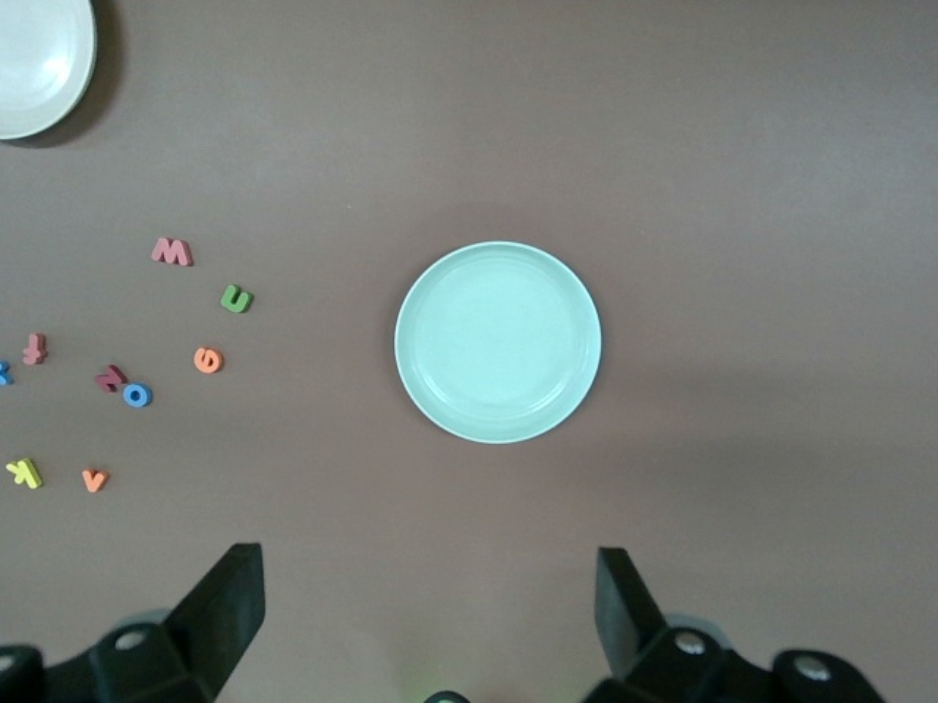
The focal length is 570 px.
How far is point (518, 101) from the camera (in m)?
0.52
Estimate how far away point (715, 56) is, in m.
0.51
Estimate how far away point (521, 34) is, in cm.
51.0
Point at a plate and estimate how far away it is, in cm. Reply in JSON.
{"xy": [496, 336], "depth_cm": 56.6}
